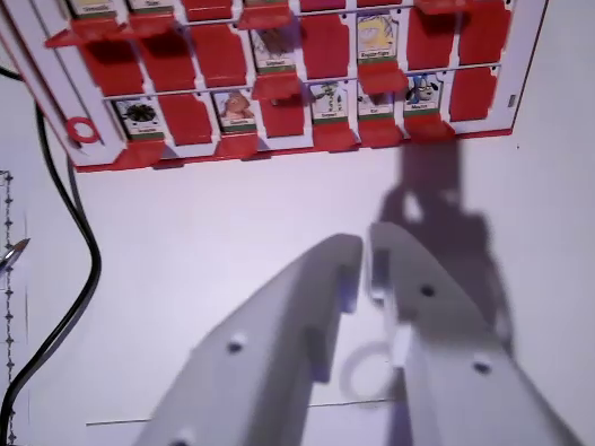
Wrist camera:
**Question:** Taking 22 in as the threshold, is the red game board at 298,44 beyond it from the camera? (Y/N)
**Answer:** N

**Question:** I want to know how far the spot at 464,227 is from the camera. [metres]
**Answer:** 0.275 m

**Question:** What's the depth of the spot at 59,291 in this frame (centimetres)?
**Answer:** 29.2 cm

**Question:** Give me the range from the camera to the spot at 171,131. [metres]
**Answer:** 0.264 m

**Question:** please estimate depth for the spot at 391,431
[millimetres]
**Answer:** 275 mm

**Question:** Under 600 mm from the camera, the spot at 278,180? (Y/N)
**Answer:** Y

